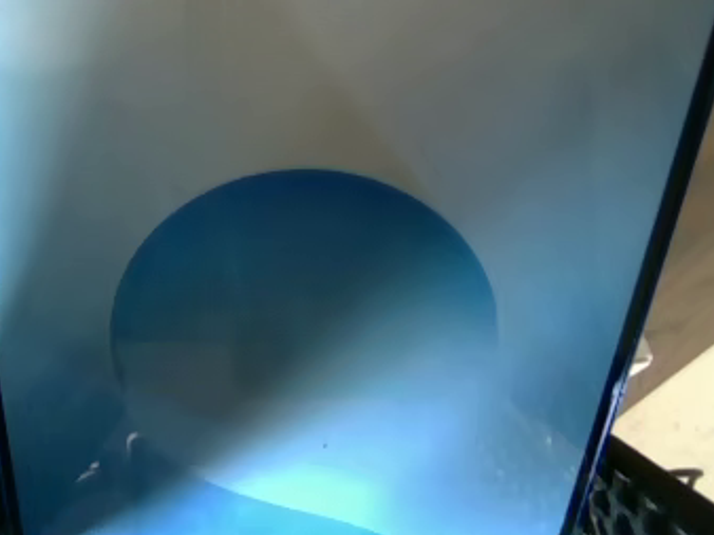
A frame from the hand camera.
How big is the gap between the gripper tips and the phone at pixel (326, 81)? 5.7 centimetres
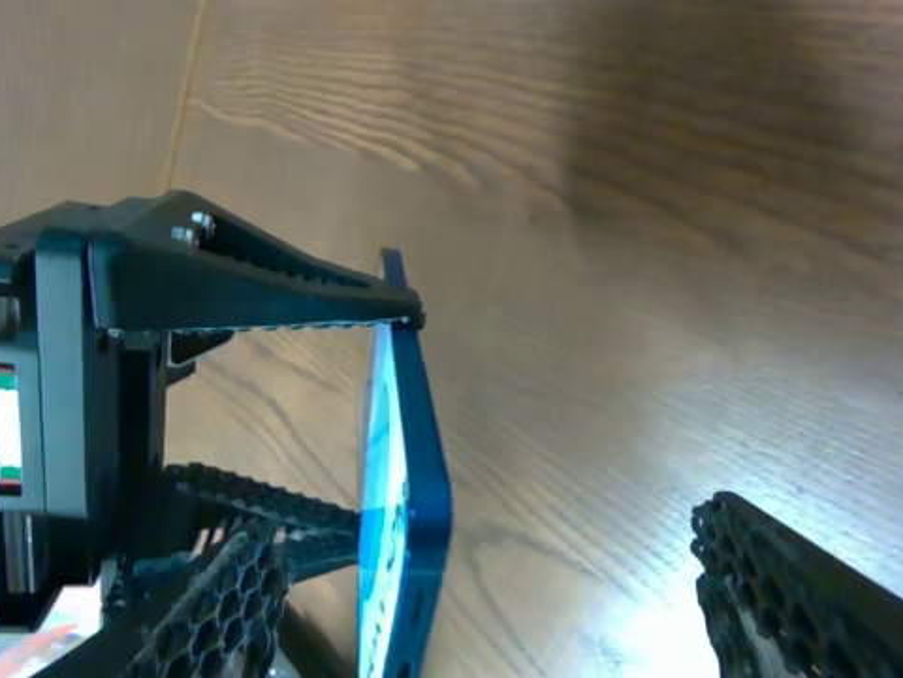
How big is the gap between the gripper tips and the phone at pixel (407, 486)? 1.6 centimetres
